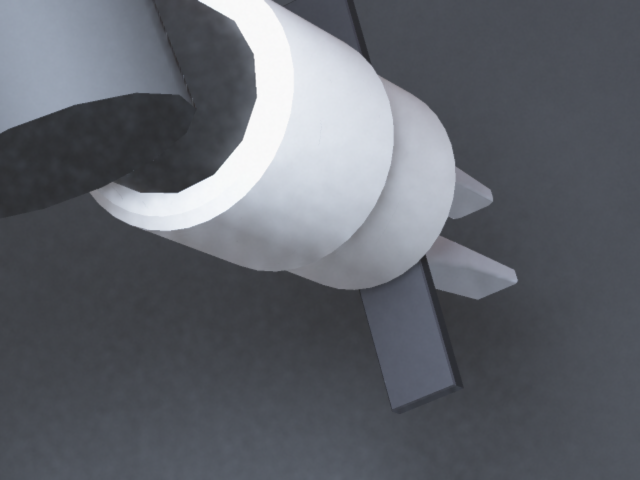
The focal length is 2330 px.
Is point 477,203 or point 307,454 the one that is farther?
point 307,454

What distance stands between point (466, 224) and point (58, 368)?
164 mm

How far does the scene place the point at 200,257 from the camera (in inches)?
34.83

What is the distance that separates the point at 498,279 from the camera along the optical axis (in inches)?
28.62

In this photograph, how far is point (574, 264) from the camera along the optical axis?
88.5 centimetres

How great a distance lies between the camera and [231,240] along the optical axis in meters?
0.596

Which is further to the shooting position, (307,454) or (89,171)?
(307,454)

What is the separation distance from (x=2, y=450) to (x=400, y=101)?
287 mm

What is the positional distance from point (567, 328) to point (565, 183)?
0.057 metres

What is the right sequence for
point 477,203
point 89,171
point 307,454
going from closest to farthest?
1. point 89,171
2. point 477,203
3. point 307,454

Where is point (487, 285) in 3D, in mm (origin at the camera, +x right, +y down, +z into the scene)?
(52, 14, 730)

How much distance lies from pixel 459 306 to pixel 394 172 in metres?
0.258

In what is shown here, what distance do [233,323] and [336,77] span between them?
293 millimetres

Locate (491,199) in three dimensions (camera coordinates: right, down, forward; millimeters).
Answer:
(55, -13, 747)

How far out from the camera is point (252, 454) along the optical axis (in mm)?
866

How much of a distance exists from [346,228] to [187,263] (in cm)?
27.4

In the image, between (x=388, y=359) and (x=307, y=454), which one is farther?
(x=307, y=454)

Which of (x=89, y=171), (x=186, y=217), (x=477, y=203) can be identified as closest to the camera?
(x=89, y=171)

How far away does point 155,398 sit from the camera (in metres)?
0.871

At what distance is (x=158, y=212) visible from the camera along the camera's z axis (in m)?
0.583

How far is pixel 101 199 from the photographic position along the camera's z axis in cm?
59.4

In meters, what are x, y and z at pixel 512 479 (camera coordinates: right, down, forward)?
(0.071, 0.089, 0.865)

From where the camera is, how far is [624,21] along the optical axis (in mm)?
910
